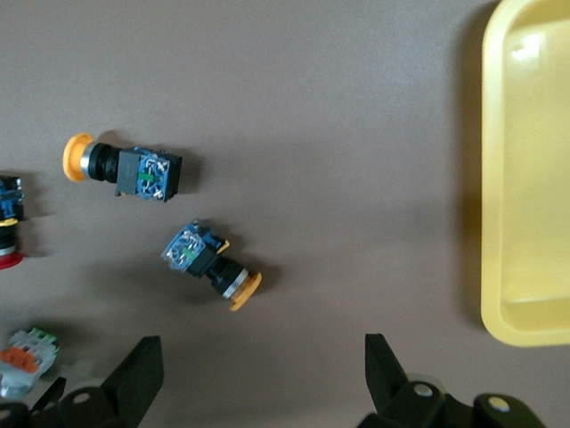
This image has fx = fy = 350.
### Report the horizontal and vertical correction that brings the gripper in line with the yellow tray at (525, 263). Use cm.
21.1 to the right, 0.6 up

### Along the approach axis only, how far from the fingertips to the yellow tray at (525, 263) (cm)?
12.1

